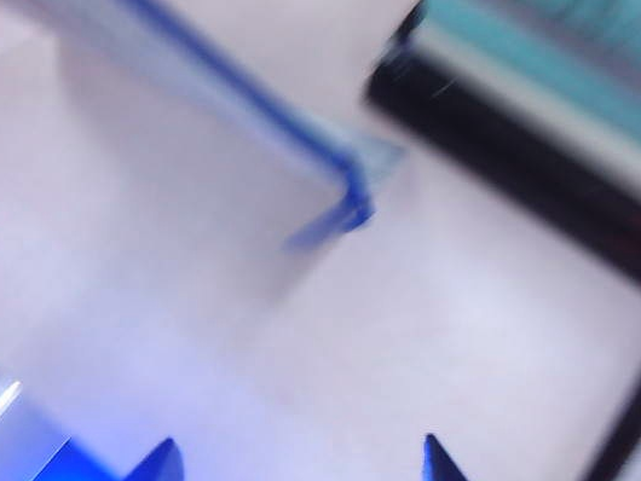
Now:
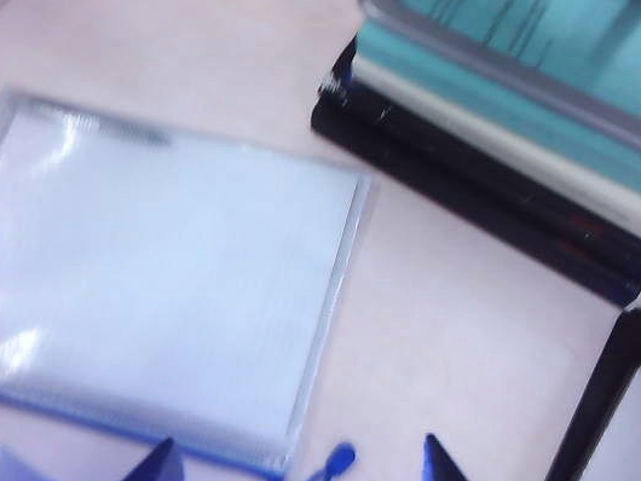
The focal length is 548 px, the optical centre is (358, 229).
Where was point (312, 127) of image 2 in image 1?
[367, 95]
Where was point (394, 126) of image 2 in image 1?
[453, 100]
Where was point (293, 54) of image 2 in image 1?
[350, 13]
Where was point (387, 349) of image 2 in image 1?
[424, 331]
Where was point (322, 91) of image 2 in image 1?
[380, 55]
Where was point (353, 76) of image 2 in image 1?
[415, 42]
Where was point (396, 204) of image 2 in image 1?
[445, 182]
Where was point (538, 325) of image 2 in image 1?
[584, 322]
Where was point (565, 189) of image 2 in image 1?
[631, 182]
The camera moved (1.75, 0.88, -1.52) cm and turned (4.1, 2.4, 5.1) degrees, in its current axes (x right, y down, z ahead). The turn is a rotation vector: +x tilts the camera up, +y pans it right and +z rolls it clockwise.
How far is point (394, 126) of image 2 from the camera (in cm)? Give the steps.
In image 1: (453, 100)
Lens distortion: small
Corrected for the turn = (453, 100) rotated by (-4.1, -2.4, -5.1) degrees = (418, 135)
Shift in x = 418 - 394 = 24 px
Pixels from centre = 418 - 358 = 60 px
Depth = (focal length × move right - pixels from centre × move ahead) / shift = (548 × 1.75 - 60 × (-1.52)) / 24 = (959 - (-91.2)) / 24 = 1050.2 / 24 = 43.8 cm
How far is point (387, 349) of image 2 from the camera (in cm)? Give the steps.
In image 1: (424, 331)
Lens distortion: small
Corrected for the turn = (424, 331) rotated by (-4.1, -2.4, -5.1) degrees = (412, 366)
Shift in x = 412 - 387 = 25 px
Pixels from centre = 412 - 358 = 54 px
Depth = (focal length × move right - pixels from centre × move ahead) / shift = (548 × 1.75 - 54 × (-1.52)) / 25 = (959 - (-82.08)) / 25 = 1041.08 / 25 = 41.6 cm
